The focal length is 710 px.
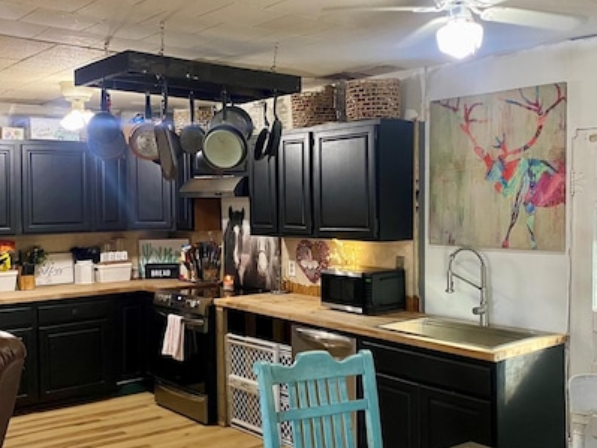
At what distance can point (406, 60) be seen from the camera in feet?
13.8

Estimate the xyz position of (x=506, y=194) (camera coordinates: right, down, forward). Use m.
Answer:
(1.17, -0.17, 3.98)

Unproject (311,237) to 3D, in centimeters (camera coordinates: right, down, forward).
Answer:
(9, 9, 477)

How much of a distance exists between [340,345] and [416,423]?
0.66 m

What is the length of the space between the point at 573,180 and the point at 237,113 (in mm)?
1766

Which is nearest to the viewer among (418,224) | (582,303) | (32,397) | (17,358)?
(17,358)

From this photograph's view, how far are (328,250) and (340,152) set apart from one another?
0.86m

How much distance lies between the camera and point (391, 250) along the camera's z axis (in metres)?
4.66

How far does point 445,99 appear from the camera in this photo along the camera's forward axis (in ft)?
14.2

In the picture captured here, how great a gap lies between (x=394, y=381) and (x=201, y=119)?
303 cm

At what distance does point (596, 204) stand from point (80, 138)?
432 cm

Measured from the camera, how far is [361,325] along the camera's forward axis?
4.02m

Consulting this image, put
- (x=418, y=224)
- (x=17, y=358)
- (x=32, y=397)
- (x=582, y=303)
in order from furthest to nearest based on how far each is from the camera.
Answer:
(x=32, y=397) > (x=418, y=224) > (x=582, y=303) > (x=17, y=358)

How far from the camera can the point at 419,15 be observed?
3152 millimetres

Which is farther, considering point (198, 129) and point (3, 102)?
point (3, 102)

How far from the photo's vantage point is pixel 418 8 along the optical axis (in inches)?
118

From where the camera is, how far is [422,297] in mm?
4480

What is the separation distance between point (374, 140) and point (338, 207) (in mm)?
515

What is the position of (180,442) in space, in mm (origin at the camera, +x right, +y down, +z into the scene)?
(-775, 1435, 4686)

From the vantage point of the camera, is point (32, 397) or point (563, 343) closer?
point (563, 343)

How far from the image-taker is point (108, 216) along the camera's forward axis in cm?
617

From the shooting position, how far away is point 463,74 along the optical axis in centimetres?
422
